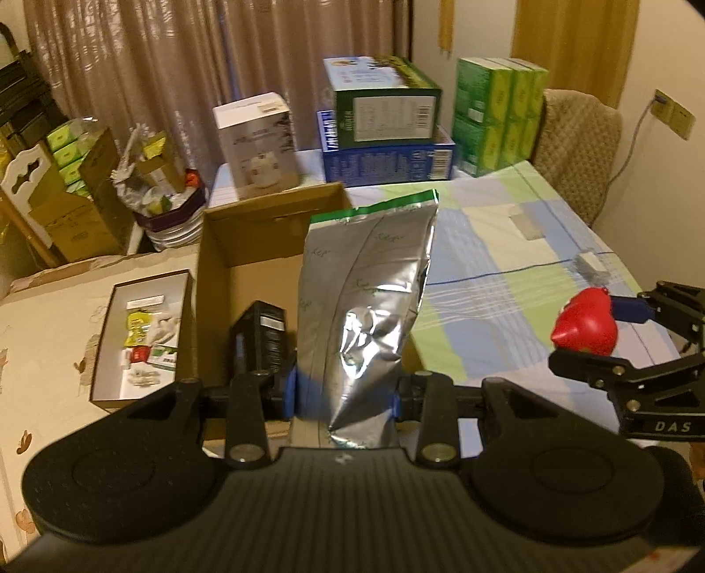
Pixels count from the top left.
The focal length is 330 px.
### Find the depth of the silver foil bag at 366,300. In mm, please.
124 mm

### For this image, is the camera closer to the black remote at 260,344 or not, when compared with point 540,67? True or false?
True

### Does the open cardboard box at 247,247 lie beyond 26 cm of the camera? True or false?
True

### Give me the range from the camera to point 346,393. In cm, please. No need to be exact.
11 cm

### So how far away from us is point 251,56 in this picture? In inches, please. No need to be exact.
48 in

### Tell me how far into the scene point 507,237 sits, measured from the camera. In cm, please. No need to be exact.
57 cm

